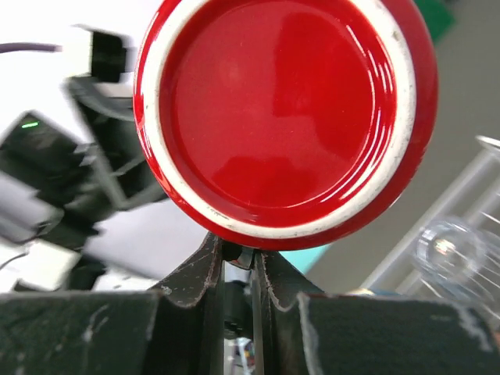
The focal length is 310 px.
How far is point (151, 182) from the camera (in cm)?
20.7
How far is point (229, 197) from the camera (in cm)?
9.9
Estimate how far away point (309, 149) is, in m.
0.095
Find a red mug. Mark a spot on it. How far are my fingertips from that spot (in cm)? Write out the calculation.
Where the fingertips would meet: pixel (242, 231), depth: about 14.9 cm
Red mug: pixel (285, 112), depth: about 9.4 cm
Ahead = object depth - fingertip depth = 9.4 - 14.9 = -5.5 cm
Right of the fingertips: about 1.5 cm
Down from the fingertips: about -4.4 cm
Distance = sqrt(ahead^2 + right^2 + down^2) = sqrt((-5.5)^2 + 1.5^2 + (-4.4)^2) = 7.2 cm
